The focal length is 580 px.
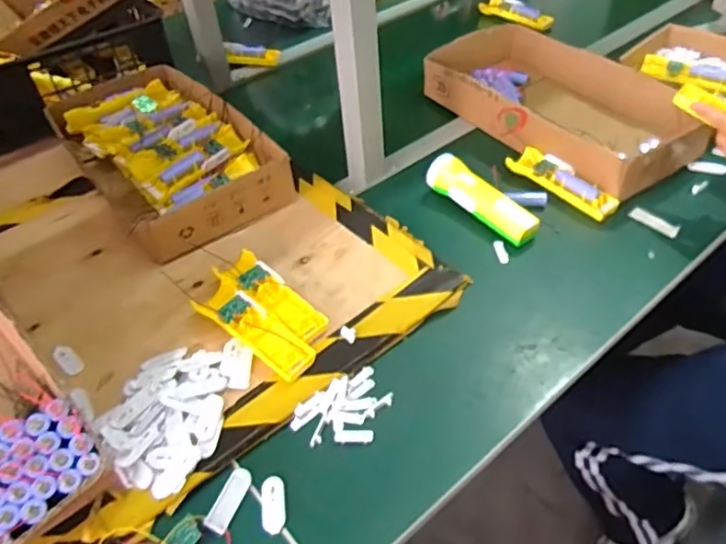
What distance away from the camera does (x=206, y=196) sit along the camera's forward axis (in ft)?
2.348

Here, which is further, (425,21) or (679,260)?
(425,21)

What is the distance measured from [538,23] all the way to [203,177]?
0.813 m

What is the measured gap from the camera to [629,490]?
107.1 cm

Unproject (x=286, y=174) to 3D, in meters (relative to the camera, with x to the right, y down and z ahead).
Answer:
(-0.104, -0.133, 0.781)

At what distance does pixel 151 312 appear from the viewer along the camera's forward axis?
0.677 meters

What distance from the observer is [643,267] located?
0.701 m

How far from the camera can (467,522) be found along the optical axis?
119.2cm

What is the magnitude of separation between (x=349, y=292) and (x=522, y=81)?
54.3 cm

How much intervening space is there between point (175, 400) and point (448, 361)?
28.8 centimetres

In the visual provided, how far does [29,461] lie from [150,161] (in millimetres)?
457

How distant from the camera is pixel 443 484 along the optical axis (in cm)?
52.7

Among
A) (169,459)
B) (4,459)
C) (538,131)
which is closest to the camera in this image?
(4,459)

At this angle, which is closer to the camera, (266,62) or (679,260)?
(679,260)

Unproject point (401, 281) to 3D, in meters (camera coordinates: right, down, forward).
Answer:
(0.046, 0.012, 0.696)

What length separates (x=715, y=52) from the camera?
0.983 metres

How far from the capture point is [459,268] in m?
0.710

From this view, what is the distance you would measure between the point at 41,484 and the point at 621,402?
75.6cm

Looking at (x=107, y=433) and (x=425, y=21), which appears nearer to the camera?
(x=107, y=433)

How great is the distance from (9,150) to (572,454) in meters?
1.032

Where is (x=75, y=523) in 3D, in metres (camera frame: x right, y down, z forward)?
(-0.258, 0.226, 0.517)

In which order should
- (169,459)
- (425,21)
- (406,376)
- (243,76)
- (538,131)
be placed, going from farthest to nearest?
(425,21) → (243,76) → (538,131) → (406,376) → (169,459)

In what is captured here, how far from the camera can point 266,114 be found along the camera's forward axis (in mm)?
1448
